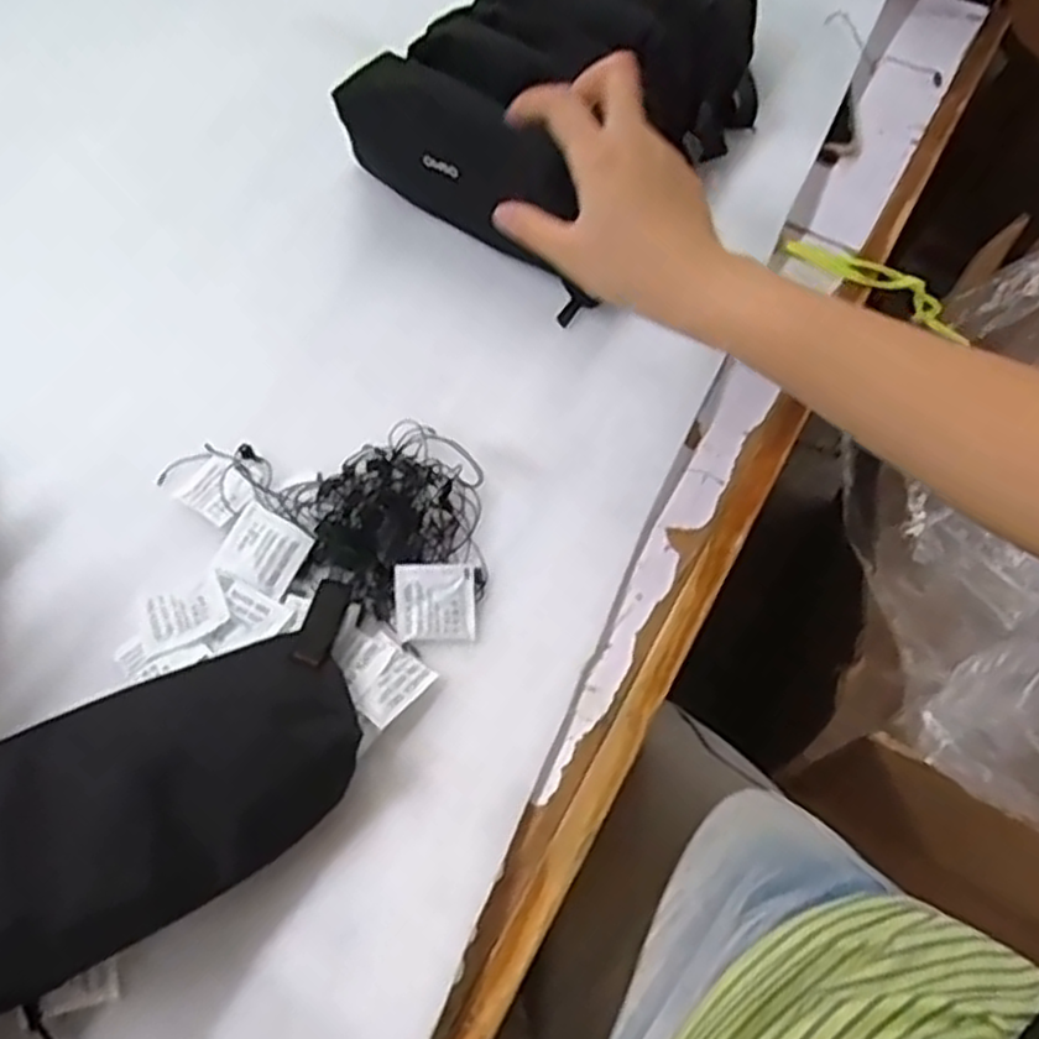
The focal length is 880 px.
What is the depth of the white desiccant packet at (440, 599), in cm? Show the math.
Opposite edges: (394, 603), (475, 603)
True size ≈ 4.2 cm
Apparent size = 475 − 394 = 81 px
Distance = focal length × true size ÷ apparent size = 880 × 4.2 ÷ 81 = 45.6 cm
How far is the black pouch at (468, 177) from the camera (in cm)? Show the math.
Opposite edges: (335, 89), (574, 217)
True size ≈ 17.3 cm
Apparent size = √((574 − 335)² + (217 − 89)²) = 271 px
Distance = focal length × true size ÷ apparent size = 880 × 17.3 ÷ 271 = 56.2 cm
